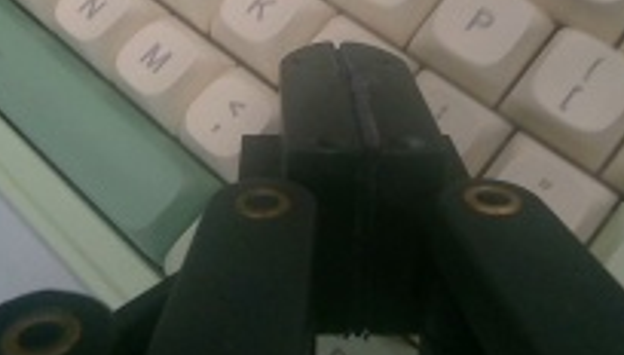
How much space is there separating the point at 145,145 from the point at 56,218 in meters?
0.021

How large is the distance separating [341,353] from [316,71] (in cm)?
3.8

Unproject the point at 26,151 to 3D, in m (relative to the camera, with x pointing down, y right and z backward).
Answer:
(-0.005, -0.054, -0.124)

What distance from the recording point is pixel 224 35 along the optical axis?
11.9cm

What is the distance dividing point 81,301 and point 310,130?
0.033 m

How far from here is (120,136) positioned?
0.118m

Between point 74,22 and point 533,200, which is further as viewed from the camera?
point 74,22

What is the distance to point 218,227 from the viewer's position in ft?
0.233

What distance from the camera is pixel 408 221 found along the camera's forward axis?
8.0 centimetres

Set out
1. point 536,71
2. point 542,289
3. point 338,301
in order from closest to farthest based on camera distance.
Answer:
point 542,289, point 338,301, point 536,71

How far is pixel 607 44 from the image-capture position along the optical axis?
10.3 centimetres

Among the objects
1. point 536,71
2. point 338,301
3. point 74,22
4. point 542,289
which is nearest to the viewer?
point 542,289

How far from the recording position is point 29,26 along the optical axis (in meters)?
0.130

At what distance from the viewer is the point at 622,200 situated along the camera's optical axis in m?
0.101

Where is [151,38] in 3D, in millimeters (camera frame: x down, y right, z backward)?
(-26, -30, -120)

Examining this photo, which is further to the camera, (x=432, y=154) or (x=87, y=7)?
(x=87, y=7)

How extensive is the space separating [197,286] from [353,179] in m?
0.024

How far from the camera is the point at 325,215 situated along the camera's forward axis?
0.263 feet

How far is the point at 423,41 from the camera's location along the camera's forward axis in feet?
0.364

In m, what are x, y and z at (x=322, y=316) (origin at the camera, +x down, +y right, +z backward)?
(0.017, 0.001, -0.084)

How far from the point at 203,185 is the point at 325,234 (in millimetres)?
39

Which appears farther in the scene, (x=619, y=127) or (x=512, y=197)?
(x=619, y=127)

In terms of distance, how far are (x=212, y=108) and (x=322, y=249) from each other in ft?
0.139
